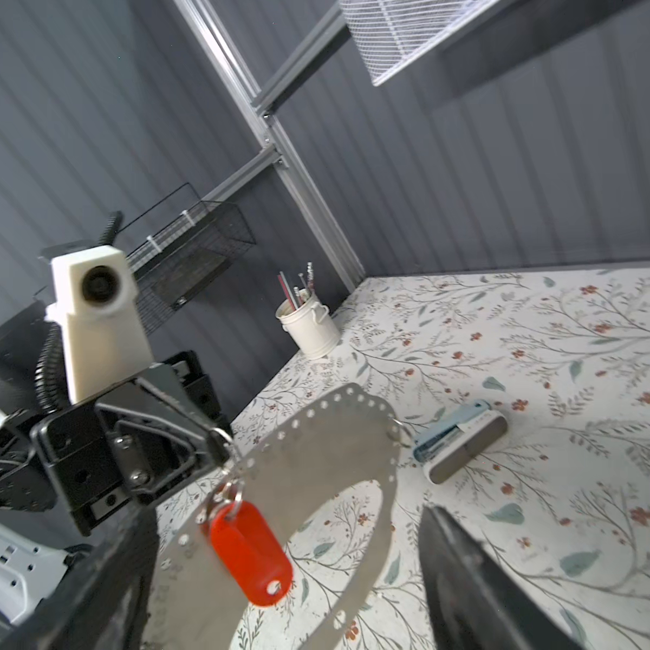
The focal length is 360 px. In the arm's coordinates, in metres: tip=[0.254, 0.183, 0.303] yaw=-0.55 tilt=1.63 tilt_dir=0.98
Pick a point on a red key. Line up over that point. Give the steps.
Red key: at (244, 543)
Where the gripper would land: below the picture
Offset right in the picture ≈ -0.039 m
Offset up in the picture ≈ 0.031 m
Picture right, in the arm's axes = (cos(yaw), sin(yaw)) = (cos(-0.55), sin(-0.55)) = (0.853, -0.523)
Picture up, in the arm's axes = (-sin(yaw), cos(yaw)) = (0.523, 0.853)
Move = offset right · picture right + offset up · picture up = -0.039 · (0.853, -0.523) + 0.031 · (0.523, 0.853) = (-0.017, 0.047) m
Goal = tip + move = (0.254, 0.183) + (-0.017, 0.047) = (0.237, 0.230) m
Length of the move = √((-0.017)² + 0.047²) = 0.050 m
Already lined up (within 0.02 m)? 0.050 ≥ 0.02, so no
